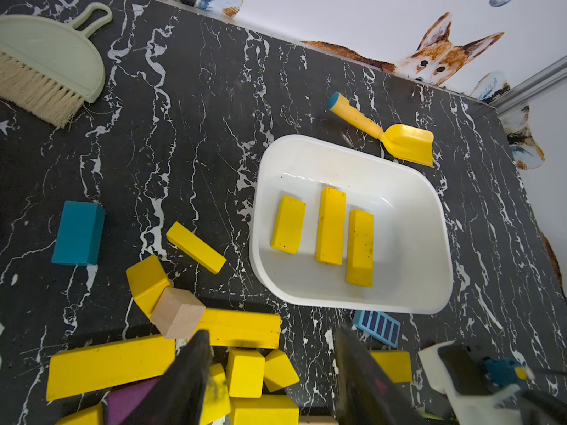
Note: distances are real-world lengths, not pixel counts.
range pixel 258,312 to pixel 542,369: 471mm
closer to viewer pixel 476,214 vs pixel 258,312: pixel 258,312
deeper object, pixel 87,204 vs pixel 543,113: pixel 543,113
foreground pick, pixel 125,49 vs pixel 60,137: pixel 60,137
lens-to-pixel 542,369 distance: 392mm
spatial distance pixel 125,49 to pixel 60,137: 129mm
